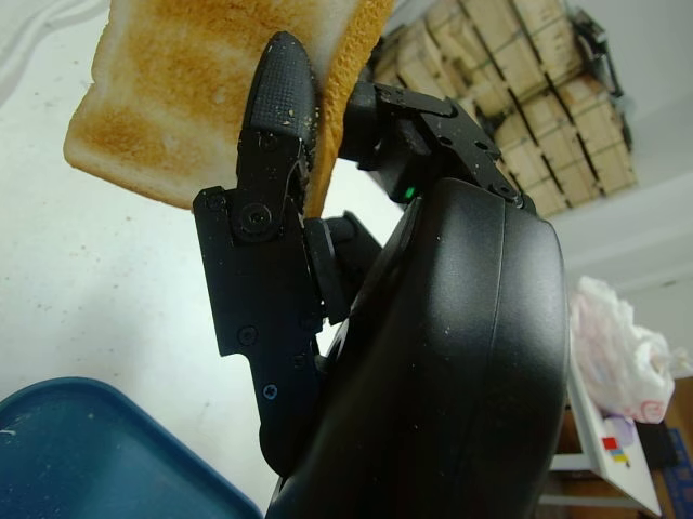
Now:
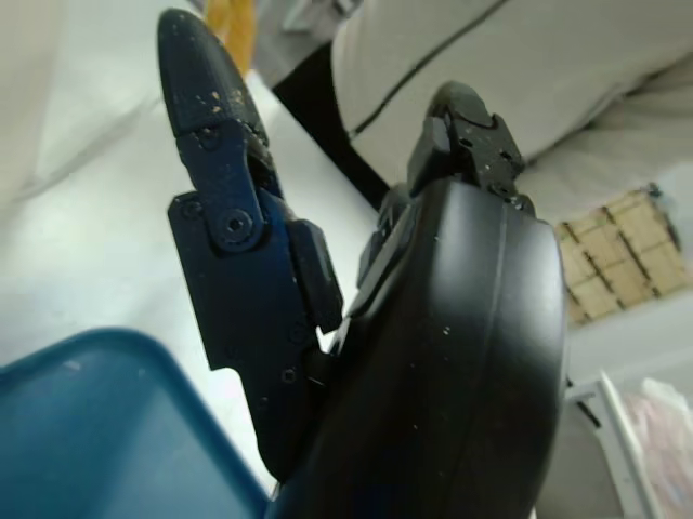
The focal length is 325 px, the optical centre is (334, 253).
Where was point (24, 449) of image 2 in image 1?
out of view
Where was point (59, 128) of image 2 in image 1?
out of view
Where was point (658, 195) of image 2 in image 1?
[619, 95]
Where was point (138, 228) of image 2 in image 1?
[48, 237]
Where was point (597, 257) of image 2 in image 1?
[553, 160]
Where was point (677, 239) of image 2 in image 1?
[629, 140]
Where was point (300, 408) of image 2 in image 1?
on the gripper
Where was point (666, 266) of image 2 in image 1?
[615, 167]
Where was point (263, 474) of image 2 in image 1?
[240, 478]
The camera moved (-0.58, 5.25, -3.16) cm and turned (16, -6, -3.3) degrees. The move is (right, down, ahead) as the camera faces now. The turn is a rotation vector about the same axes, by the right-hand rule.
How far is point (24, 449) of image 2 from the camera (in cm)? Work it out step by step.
Same point in image 1: out of view, so can't triangulate
Depth by eye ≈ 12.8 cm
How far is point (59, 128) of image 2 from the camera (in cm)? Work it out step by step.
Same point in image 1: out of view, so can't triangulate
Depth by eye ≈ 21.9 cm
